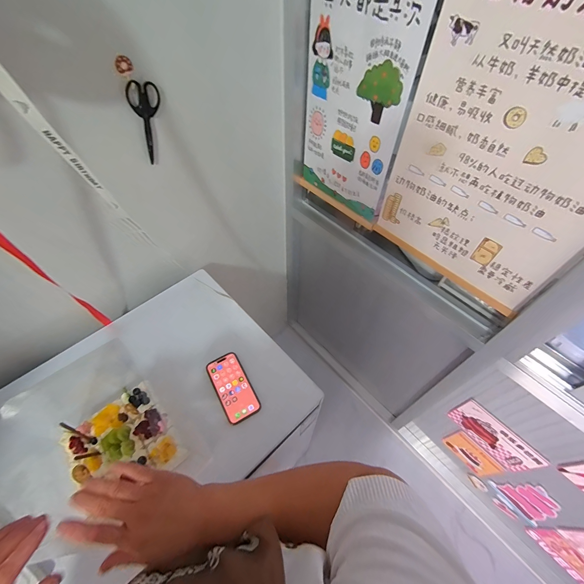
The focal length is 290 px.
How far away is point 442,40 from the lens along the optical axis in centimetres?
48.7

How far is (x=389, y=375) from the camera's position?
1.293 meters

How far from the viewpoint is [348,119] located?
705mm

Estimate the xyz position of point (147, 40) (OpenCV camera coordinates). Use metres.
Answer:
(-0.263, -0.459, 0.528)

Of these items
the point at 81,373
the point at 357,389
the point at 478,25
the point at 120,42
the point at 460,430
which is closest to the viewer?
the point at 478,25

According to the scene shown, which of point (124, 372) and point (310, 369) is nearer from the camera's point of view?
point (124, 372)

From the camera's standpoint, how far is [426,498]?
1.156 metres

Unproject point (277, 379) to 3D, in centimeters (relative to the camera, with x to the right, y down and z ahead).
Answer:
(-3.5, 20.7, 68.2)

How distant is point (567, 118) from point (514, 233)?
0.647 feet

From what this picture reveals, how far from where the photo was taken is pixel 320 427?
4.811ft

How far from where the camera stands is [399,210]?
73.4 cm

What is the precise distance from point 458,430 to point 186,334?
970 mm

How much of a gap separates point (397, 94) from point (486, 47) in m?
0.161

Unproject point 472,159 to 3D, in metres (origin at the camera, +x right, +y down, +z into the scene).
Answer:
(0.343, -0.252, 0.550)

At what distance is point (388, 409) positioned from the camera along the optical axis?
4.300 feet

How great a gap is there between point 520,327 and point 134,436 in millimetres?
814

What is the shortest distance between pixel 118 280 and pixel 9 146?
36.2 centimetres

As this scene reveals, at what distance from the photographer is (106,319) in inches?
29.48

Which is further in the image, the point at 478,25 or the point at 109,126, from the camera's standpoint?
the point at 109,126

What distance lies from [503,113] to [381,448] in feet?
4.291

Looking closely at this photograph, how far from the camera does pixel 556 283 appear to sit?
1.778ft

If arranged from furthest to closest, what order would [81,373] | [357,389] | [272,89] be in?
[357,389] → [272,89] → [81,373]

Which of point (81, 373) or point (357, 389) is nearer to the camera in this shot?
point (81, 373)
